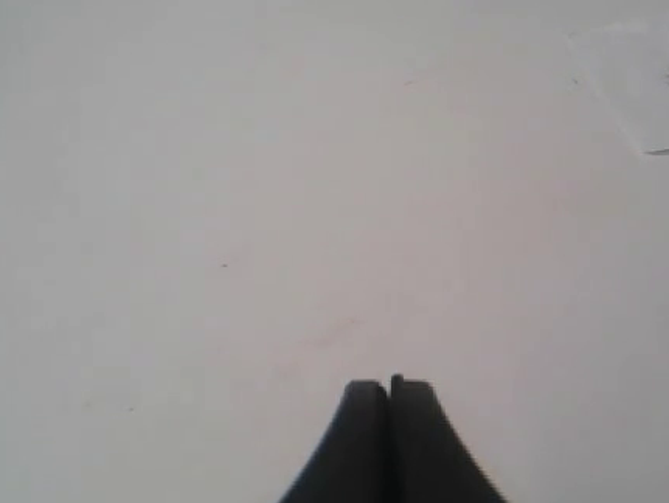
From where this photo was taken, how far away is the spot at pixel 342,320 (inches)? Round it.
12in
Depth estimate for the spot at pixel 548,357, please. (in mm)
272mm
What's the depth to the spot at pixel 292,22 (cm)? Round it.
49cm
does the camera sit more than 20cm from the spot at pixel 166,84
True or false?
true
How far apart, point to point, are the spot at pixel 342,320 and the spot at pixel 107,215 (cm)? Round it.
14cm
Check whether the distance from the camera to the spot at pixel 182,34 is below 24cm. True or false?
false
